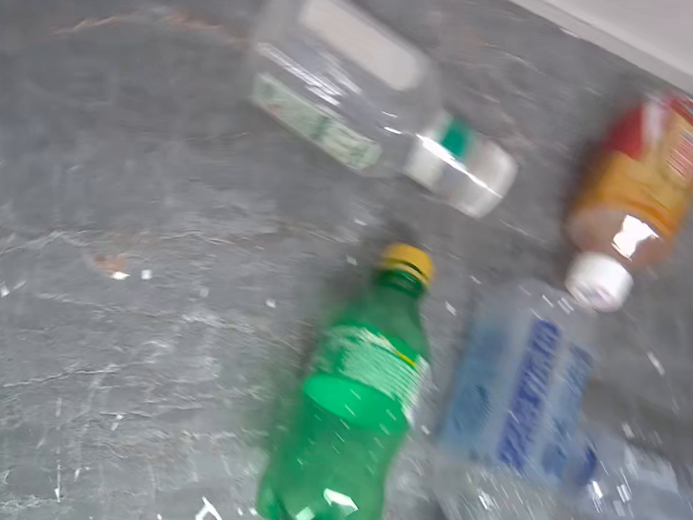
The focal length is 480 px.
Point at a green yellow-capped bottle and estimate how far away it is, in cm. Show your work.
Pixel: (359, 395)
Opposite edges: (309, 372), (411, 415)
Apparent size = sqrt((411 - 309)^2 + (415 - 372)^2) = 111 px
Physical size ≈ 5.4 cm
Distance from the camera = focal length * physical size / apparent size = 480 * 5.4 / 111 = 23.4 cm
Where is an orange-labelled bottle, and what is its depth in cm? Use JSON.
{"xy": [632, 206], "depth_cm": 29.3}
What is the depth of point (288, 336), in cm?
29.0
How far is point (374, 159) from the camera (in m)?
0.283
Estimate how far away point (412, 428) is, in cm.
29.9
